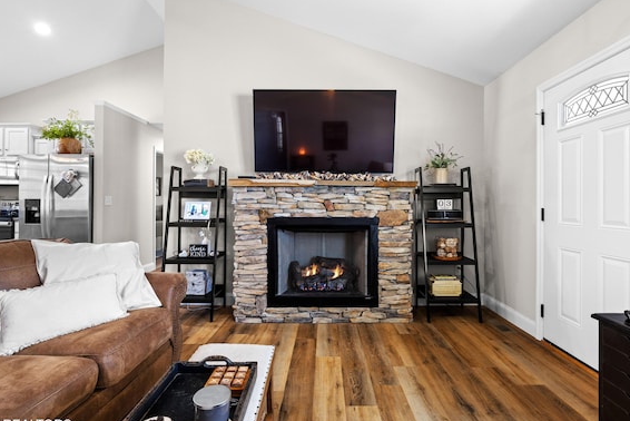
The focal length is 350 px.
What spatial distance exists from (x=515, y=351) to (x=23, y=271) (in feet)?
10.6

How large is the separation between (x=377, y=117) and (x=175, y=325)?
2536mm

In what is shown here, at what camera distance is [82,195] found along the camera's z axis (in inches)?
171

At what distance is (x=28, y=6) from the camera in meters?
4.03

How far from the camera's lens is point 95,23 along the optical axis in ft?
14.9

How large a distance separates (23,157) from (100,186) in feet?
3.02

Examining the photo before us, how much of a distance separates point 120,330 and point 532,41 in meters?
3.52

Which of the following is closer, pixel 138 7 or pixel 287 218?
pixel 287 218

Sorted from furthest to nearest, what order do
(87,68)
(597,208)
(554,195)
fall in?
(87,68) → (554,195) → (597,208)

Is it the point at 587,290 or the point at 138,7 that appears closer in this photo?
the point at 587,290

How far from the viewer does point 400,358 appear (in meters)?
2.52

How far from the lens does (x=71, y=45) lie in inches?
190

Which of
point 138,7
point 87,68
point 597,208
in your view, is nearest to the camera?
point 597,208

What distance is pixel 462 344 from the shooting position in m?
2.75

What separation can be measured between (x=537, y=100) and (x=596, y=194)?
995 mm

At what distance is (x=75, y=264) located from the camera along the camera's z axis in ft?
6.61

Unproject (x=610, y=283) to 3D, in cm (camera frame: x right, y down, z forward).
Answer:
(188, 46, 216)

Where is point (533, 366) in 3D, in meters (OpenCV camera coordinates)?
(1.50, 1.07, 2.34)

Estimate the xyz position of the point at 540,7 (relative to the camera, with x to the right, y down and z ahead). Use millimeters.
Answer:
(1574, -1417, 2375)

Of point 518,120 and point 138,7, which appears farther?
point 138,7

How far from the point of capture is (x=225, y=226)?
3.66m

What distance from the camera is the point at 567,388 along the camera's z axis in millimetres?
2061

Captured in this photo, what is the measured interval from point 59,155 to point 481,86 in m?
4.98
